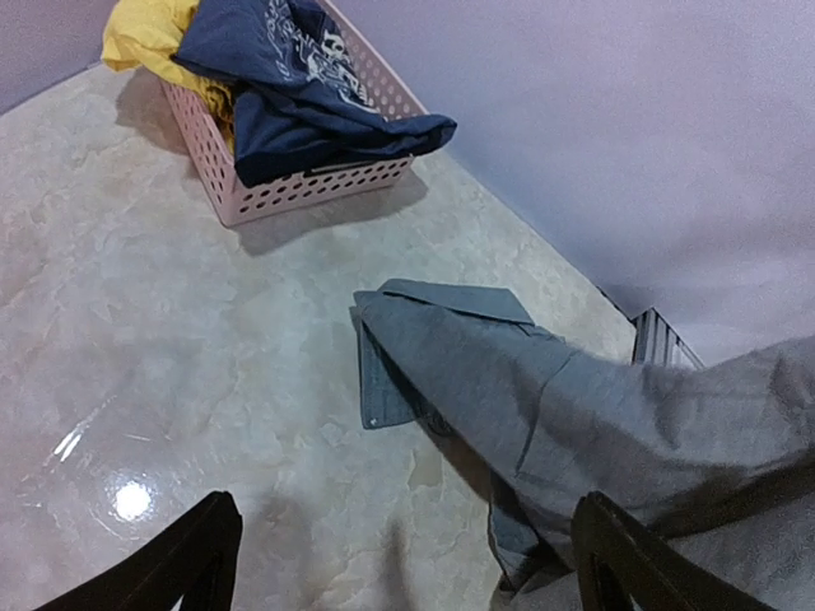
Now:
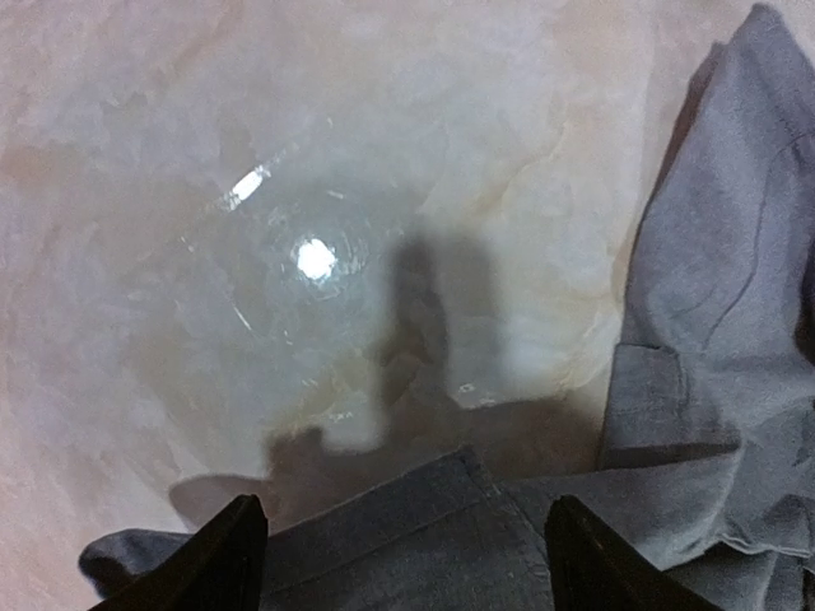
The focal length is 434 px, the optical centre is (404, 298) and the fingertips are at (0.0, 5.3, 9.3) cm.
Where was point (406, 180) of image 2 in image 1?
[158, 421]
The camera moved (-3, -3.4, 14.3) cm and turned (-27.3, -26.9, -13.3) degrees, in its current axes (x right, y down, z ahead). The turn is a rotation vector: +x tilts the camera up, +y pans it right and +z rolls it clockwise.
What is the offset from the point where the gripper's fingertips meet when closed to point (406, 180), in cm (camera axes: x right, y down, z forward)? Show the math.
Same point in image 1: (158, 421)
Lens distortion: too large to triangulate
Depth by eye ≈ 14.9 cm
Right of the camera ≈ 0.1 cm
Down from the camera ≈ -4.2 cm
Offset = (right, down, depth) − fingertips = (0.1, -4.2, 14.9) − (0.0, 5.3, 9.3) = (0.1, -9.5, 5.6) cm
Is that point where the fingertips would close? no
